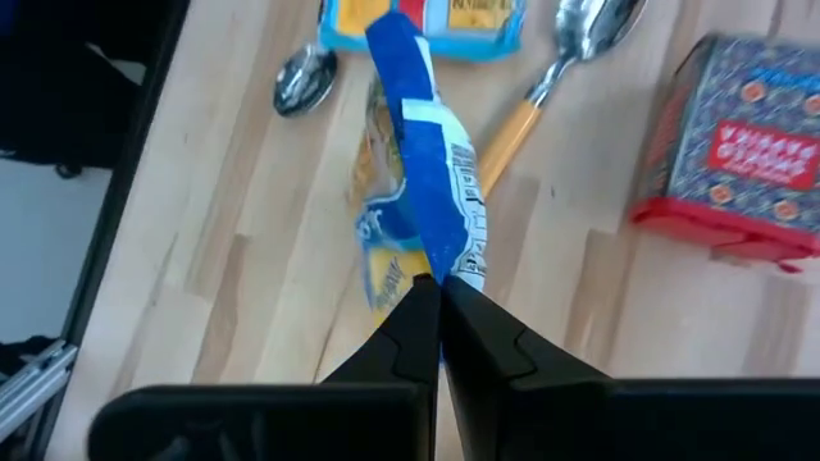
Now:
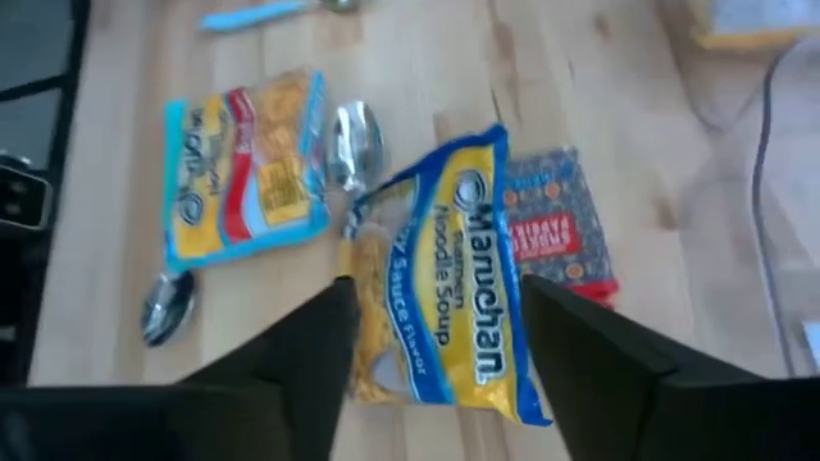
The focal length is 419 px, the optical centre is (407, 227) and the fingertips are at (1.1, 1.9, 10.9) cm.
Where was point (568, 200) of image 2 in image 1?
out of view
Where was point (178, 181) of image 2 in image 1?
out of view
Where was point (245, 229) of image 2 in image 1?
[419, 19]
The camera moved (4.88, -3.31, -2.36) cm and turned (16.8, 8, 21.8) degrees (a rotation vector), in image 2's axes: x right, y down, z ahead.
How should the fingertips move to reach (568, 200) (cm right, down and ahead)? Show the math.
Match in image 1: out of view, so can't triangulate
Estimated depth ≈ 21.5 cm
Right of the camera = (x - centre x) * depth / focal length = (568 - 407) * 21.5 / 419 = 8.3 cm
Down from the camera = (y - centre y) * depth / focal length = (200 - 227) * 21.5 / 419 = -1.4 cm
Offset = (right, down, depth) - fingertips = (8.3, -1.4, 21.5) - (1.1, 1.9, 10.9) = (7.2, -3.3, 10.6) cm
Between the fingers? no
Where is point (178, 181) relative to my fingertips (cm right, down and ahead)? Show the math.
Match in image 1: out of view, so can't triangulate
Estimated depth ≈ 28.9 cm
Right of the camera ≈ -16.0 cm
Down from the camera ≈ -3.2 cm
Offset = (right, down, depth) - fingertips = (-16.0, -3.2, 28.9) - (1.1, 1.9, 10.9) = (-17.1, -5.1, 18.0) cm
Between the fingers? no
